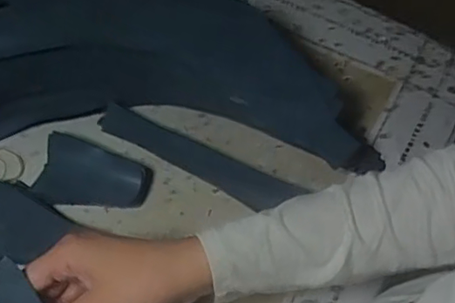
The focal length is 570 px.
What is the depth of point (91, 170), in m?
0.49
